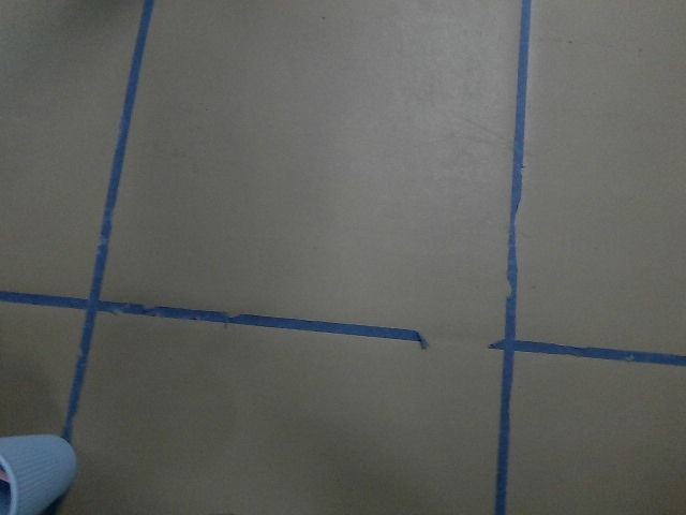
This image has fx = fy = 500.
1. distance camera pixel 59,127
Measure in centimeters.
49.6
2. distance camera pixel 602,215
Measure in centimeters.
48.9
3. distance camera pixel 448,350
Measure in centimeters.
46.4
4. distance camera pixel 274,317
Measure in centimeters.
46.7
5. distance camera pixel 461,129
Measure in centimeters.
50.3
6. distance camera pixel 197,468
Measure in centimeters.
44.2
